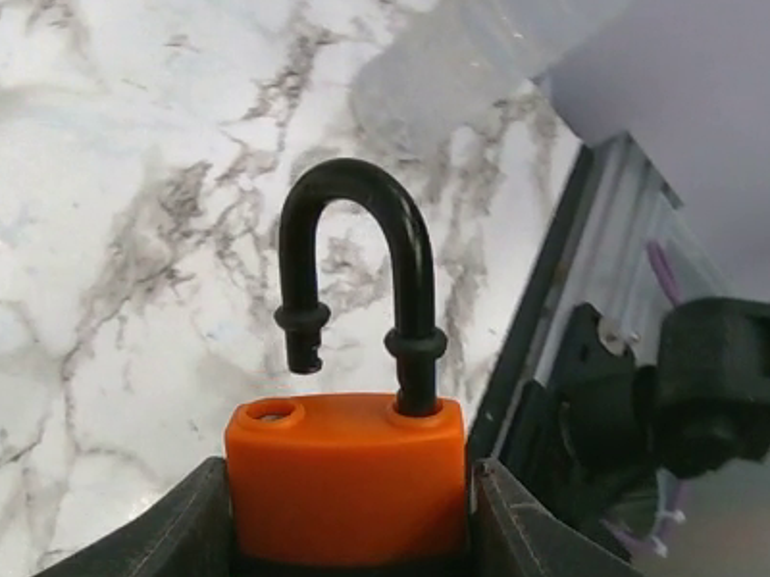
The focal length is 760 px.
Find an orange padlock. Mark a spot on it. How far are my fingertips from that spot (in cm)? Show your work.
Where the fingertips would meet: pixel (355, 477), depth ≈ 14.9 cm
Orange padlock: pixel (347, 483), depth ≈ 12.8 cm
Forward = object depth − fingertip depth = 12.8 − 14.9 = -2.1 cm
Right of the fingertips ≈ -0.1 cm
Down from the fingertips ≈ -0.1 cm
Total distance = √(forward² + right² + down²) = √((-2.1)² + (-0.1)² + (-0.1)²) = 2.1 cm
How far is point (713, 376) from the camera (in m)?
0.389
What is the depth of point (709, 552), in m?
0.578
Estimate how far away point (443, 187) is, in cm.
48.9
